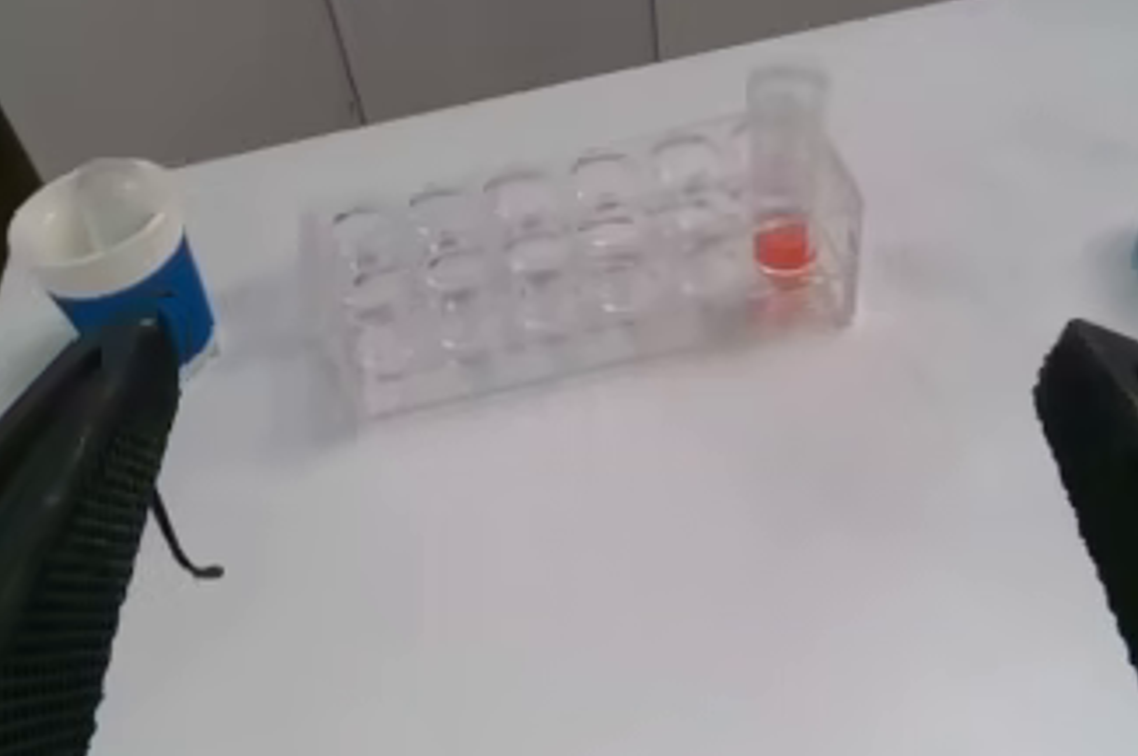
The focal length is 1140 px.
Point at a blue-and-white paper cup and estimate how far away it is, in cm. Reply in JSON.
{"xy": [96, 232], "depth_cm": 53.0}
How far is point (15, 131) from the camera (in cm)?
129.4
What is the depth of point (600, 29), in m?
1.456
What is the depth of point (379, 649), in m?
0.437
